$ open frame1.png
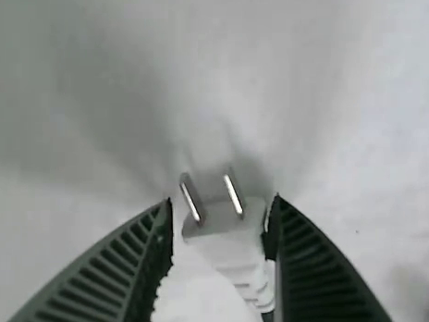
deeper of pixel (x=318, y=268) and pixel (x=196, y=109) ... Pixel (x=196, y=109)
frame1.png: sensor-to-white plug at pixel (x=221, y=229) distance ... 124 millimetres
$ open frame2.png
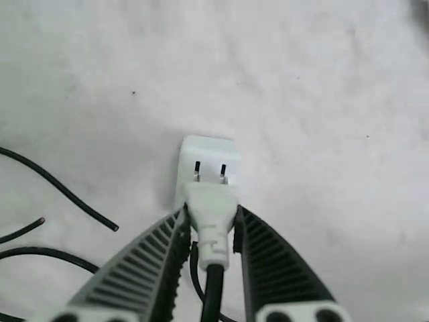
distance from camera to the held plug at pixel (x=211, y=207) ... 123 millimetres
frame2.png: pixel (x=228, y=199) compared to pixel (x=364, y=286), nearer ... Pixel (x=228, y=199)
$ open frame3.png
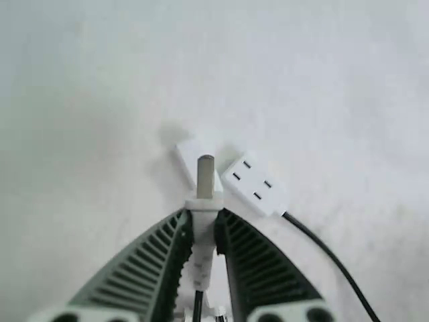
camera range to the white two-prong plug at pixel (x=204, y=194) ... 132 millimetres
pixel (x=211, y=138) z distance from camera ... 245 millimetres
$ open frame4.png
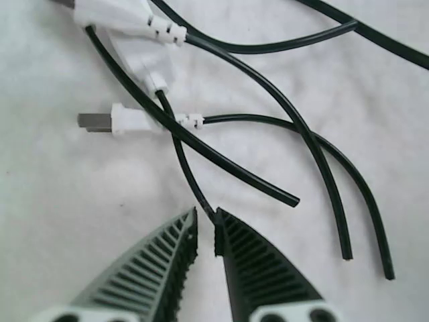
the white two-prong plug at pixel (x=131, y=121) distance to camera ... 112 millimetres
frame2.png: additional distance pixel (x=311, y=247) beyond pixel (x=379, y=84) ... 47 millimetres
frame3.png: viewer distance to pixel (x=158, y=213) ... 238 millimetres
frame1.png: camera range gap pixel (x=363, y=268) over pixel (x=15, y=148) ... 27 millimetres
